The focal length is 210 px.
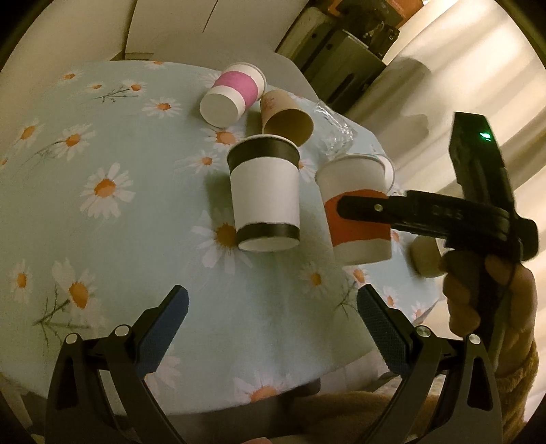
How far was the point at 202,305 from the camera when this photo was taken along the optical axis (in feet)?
0.513

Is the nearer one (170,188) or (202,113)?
(170,188)

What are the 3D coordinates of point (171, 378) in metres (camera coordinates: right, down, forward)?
(-0.079, 0.115, 0.117)

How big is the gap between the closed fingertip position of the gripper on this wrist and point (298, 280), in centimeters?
8.5

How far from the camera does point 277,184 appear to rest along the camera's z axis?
6.63 inches

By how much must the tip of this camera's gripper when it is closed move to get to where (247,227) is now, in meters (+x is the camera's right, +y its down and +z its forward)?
(-0.020, -0.036, 0.032)

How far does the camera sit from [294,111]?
0.809 feet

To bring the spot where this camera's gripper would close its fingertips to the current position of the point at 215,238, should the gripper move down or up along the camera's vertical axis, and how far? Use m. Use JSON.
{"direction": "up", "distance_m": 0.026}

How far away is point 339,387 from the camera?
23.49 inches

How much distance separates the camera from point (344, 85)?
34.99 inches

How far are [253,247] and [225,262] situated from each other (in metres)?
0.029

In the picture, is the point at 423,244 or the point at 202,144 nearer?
the point at 202,144

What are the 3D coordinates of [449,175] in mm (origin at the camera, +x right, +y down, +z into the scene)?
(728, -222, 633)

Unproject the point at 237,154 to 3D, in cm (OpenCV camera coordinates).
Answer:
(-3.3, -6.6, 17.9)

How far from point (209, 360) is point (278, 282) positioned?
0.098 metres

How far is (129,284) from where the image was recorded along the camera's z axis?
0.134 m

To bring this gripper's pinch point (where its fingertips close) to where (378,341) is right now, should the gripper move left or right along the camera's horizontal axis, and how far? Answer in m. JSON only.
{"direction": "right", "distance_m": 0.049}

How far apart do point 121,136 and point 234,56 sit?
520mm

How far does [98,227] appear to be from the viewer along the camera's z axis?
13.5cm

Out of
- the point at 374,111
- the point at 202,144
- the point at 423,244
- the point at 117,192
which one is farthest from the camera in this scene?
the point at 374,111

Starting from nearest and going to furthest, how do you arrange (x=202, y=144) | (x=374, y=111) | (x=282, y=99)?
(x=202, y=144) → (x=282, y=99) → (x=374, y=111)

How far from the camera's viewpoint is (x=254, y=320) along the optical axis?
0.562 feet

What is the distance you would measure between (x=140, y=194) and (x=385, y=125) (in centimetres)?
107.0

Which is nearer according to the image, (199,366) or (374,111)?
(199,366)

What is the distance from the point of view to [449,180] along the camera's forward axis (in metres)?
0.631

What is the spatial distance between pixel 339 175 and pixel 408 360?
0.485ft

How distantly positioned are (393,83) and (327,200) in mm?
1059
